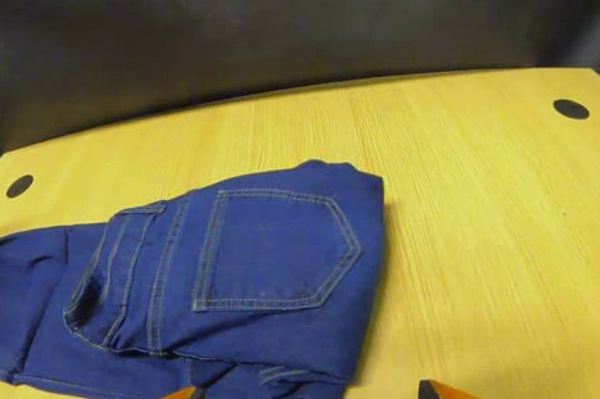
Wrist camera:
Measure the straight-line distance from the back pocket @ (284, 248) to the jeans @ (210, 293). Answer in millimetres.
The real-world distance between the back pocket @ (284, 248) and the jeans @ (210, 293) is approximately 70 millimetres.
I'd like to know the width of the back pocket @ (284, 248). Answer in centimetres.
For the back pocket @ (284, 248), the width is 12.5 centimetres.
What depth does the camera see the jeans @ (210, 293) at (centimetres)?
The camera is separated from the jeans @ (210, 293) by 30.7 centimetres.
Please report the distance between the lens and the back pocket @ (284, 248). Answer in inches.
The back pocket @ (284, 248) sits 12.6 inches from the camera.
